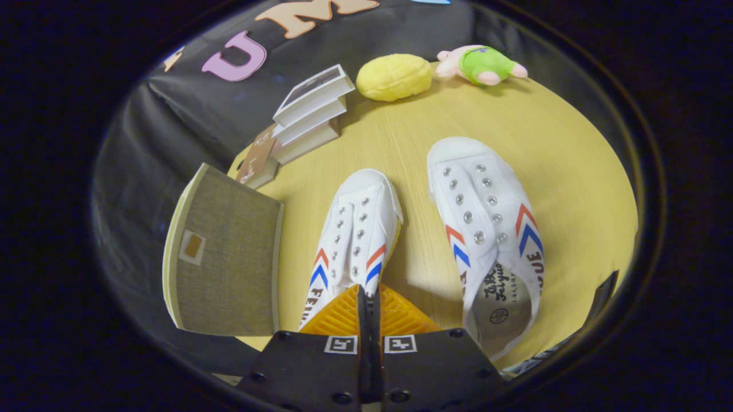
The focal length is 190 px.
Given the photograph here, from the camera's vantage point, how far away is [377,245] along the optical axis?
0.15 metres

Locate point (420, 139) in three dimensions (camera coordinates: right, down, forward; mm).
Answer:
(73, -127, 254)

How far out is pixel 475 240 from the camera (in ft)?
0.42

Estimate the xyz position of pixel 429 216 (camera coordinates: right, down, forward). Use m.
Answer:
(0.066, 0.003, 0.206)

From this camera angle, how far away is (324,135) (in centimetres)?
33.7

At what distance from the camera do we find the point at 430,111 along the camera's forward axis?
26.9 cm

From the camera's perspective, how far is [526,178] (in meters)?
0.16

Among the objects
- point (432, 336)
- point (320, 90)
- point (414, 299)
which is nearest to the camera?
point (432, 336)

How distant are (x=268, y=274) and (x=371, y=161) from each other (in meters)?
0.26

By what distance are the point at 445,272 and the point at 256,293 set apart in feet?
0.85

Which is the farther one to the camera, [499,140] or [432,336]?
[499,140]

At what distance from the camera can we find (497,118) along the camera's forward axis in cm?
20.4

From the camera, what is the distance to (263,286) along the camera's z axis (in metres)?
0.23

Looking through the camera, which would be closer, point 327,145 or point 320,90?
point 320,90

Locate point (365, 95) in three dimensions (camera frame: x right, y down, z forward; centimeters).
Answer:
(-1.0, -27.2, 30.7)

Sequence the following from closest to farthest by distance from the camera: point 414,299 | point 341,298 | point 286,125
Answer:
1. point 341,298
2. point 414,299
3. point 286,125

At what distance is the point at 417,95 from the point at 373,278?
0.38 metres

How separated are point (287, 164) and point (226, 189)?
0.659ft

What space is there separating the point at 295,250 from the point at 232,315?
0.16m

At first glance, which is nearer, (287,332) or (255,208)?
(287,332)

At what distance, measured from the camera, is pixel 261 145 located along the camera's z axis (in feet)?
1.47

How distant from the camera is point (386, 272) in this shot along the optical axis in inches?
7.90

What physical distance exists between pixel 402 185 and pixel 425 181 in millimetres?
30
